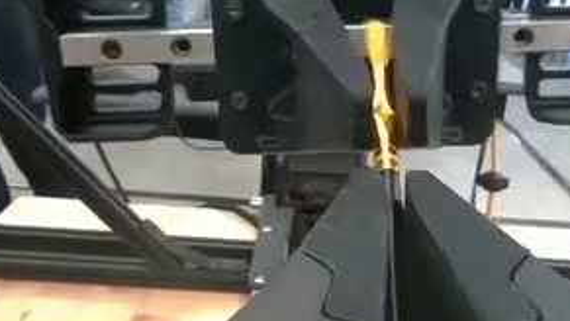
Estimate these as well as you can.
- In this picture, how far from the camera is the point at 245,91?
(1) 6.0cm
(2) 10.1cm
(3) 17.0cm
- (3)
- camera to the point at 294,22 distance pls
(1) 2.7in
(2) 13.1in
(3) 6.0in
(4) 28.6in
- (3)
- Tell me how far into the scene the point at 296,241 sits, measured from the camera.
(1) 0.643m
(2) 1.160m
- (1)
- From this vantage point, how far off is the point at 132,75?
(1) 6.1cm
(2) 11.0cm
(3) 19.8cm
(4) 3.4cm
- (3)
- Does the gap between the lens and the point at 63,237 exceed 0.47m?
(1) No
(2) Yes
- (2)
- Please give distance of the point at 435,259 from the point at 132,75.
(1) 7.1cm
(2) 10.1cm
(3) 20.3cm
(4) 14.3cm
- (4)
